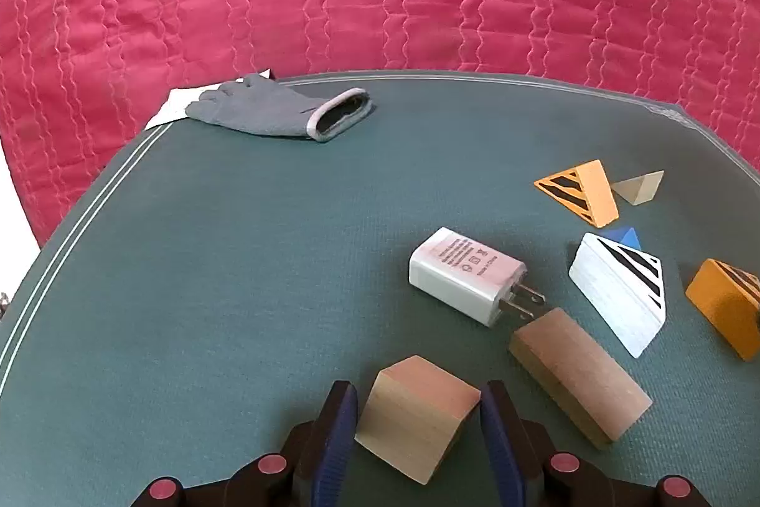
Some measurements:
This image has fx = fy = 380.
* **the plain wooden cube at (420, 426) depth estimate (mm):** 110
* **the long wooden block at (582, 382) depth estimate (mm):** 133
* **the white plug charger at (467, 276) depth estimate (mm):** 158
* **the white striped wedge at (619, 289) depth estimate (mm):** 157
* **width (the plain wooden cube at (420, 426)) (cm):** 3
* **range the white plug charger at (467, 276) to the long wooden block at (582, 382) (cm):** 6
